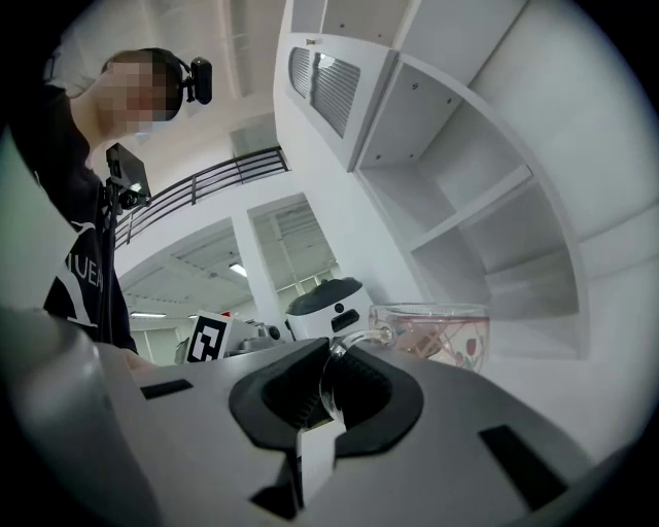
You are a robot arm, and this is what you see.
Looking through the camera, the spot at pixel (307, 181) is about 1.63 meters away.
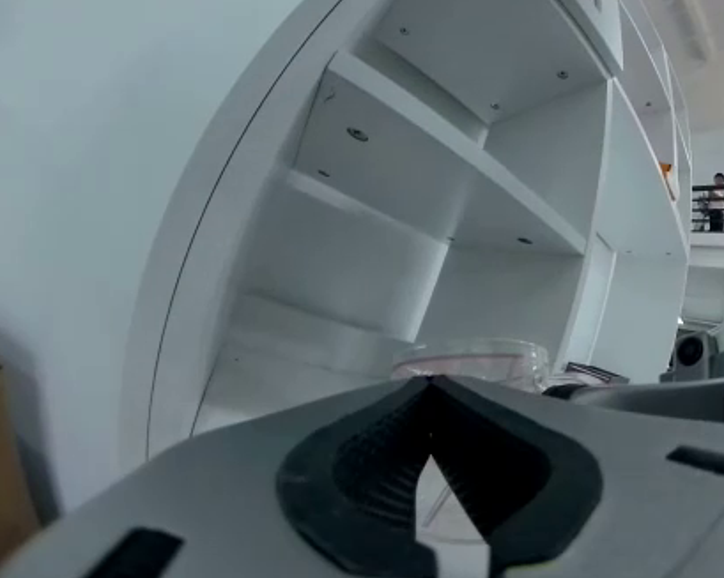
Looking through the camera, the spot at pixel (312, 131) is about 0.18 meters away.
